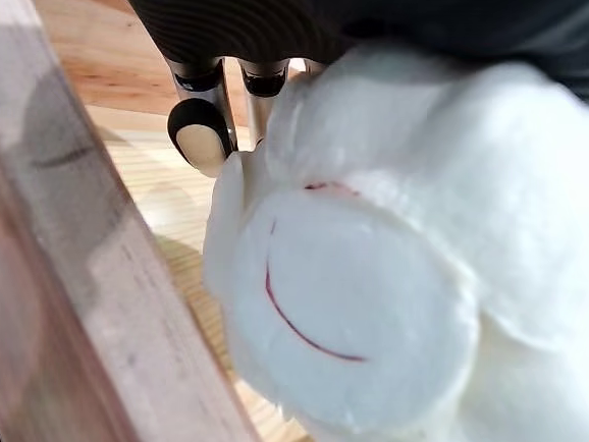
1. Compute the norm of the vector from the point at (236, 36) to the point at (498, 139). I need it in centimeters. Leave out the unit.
6.3
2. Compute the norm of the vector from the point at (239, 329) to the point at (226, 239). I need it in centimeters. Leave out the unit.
2.5
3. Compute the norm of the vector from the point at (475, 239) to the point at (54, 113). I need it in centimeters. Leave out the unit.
10.4
